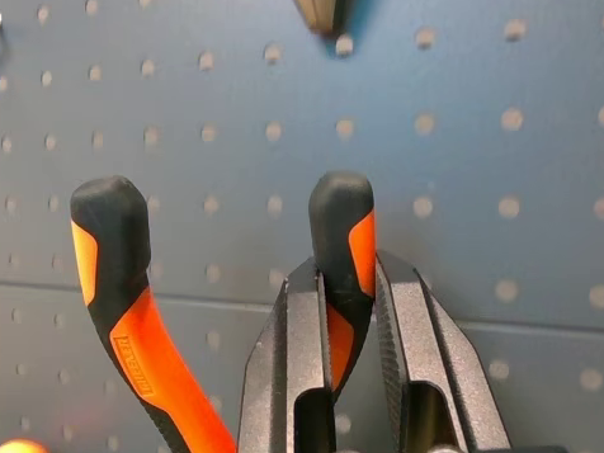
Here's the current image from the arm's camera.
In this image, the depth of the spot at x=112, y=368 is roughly 20 cm.
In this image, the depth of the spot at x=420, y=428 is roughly 8 cm.
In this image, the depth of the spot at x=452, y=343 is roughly 9 cm.
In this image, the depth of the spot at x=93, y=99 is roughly 19 cm.
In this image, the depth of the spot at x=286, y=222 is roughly 16 cm.
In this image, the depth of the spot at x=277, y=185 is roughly 16 cm.
